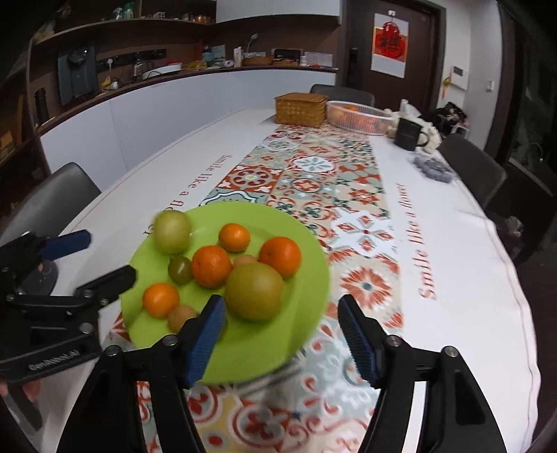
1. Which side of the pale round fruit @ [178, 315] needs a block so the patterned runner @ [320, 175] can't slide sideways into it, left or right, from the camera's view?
right
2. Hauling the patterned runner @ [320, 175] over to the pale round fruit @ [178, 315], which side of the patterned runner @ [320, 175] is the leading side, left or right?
left
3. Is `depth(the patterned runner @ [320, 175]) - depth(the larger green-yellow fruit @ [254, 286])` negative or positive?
positive
